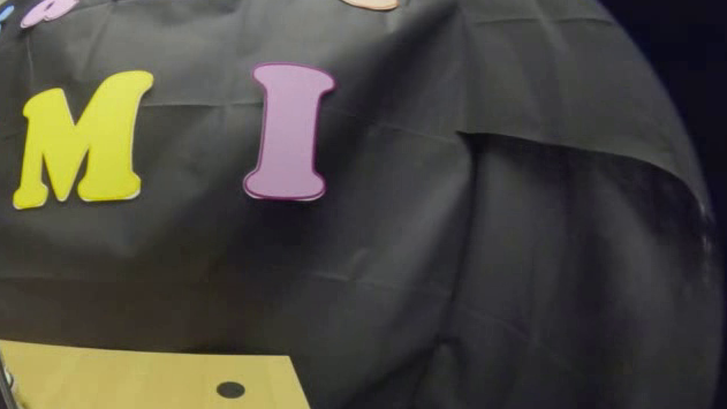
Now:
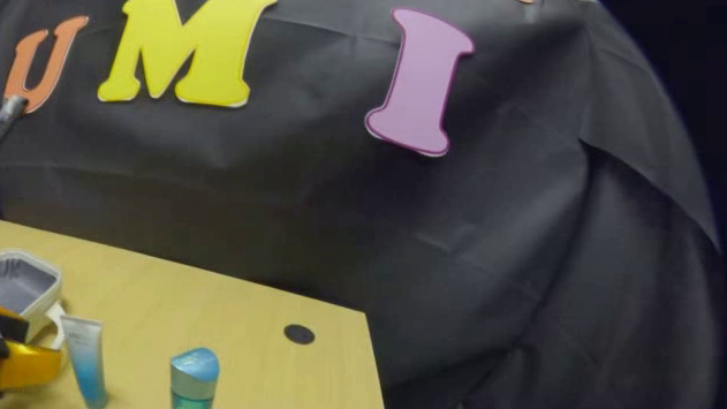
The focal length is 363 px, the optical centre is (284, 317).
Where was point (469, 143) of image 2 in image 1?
[345, 174]
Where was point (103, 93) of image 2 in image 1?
[17, 201]
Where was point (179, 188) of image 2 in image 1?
[95, 279]
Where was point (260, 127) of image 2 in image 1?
[155, 213]
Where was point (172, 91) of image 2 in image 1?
[75, 192]
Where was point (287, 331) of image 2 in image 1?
[219, 389]
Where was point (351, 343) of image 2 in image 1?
[280, 387]
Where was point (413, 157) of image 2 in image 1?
[294, 205]
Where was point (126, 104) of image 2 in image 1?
[38, 210]
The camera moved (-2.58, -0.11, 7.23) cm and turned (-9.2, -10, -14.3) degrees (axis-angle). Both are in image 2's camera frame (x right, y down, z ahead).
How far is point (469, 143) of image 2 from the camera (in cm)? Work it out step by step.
Match in image 1: (345, 174)
Lens distortion: too large to triangulate
Depth by eye ≈ 54.4 cm
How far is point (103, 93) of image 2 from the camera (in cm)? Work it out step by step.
Match in image 1: (17, 201)
Lens distortion: too large to triangulate
Depth by eye ≈ 53.2 cm
